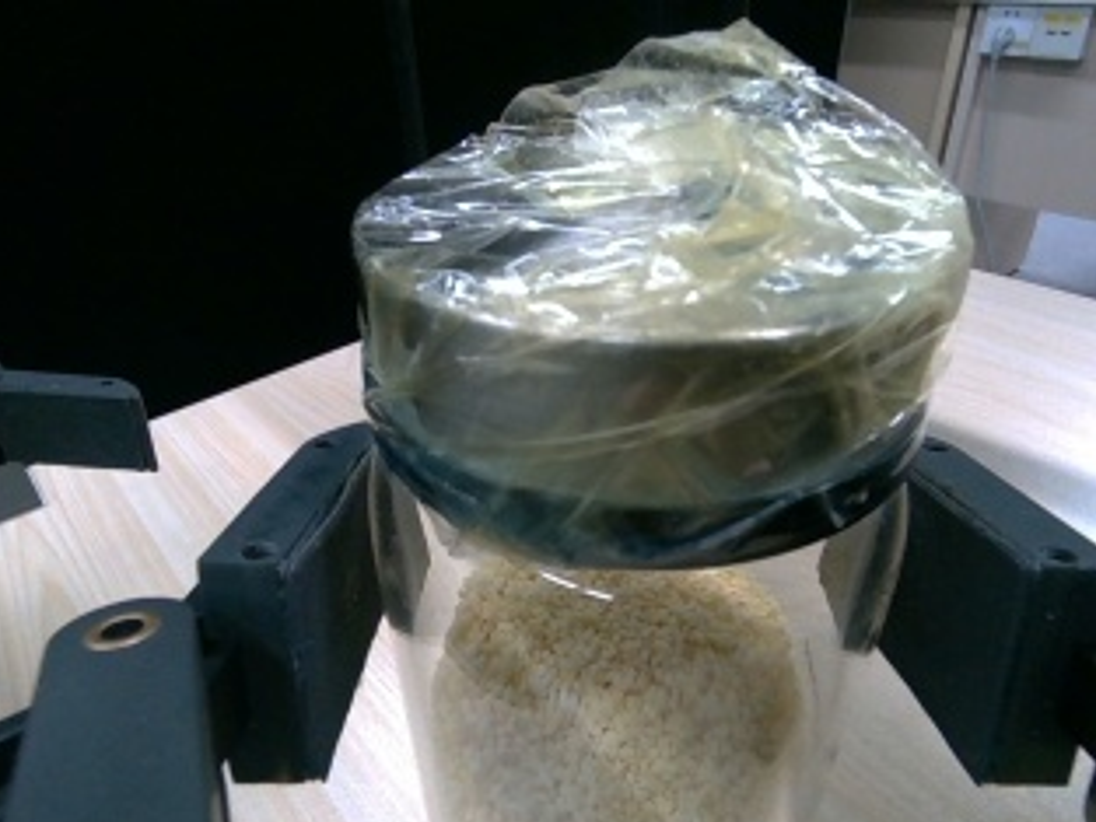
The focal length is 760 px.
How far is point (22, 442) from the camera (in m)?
0.193
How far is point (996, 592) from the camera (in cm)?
7.1
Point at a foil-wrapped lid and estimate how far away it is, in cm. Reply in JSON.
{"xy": [663, 271], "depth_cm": 4.3}
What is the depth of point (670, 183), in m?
0.048
